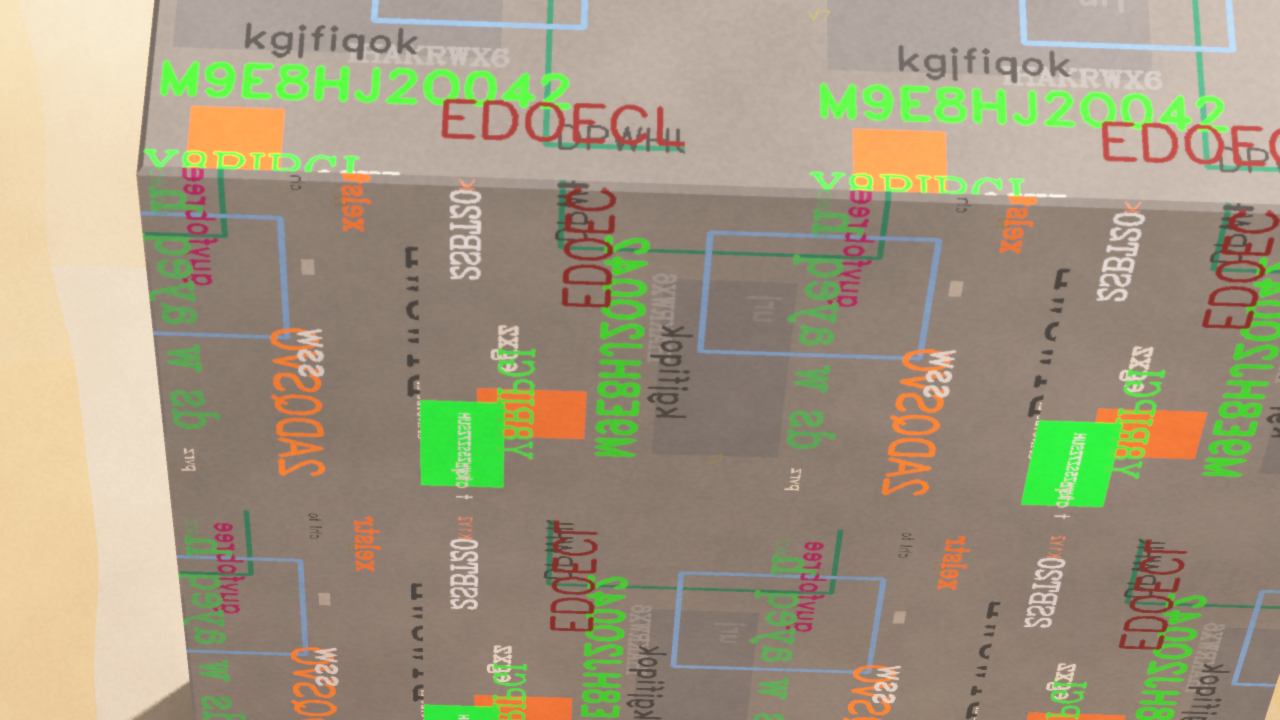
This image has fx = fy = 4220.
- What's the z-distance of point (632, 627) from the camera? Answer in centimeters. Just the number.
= 57.6
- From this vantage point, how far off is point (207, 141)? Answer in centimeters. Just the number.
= 49.4
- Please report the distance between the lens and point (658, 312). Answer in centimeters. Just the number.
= 51.3
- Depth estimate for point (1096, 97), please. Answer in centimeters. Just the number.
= 50.2
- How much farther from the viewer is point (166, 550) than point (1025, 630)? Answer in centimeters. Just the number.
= 14.2
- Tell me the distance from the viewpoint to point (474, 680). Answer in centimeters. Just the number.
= 58.9
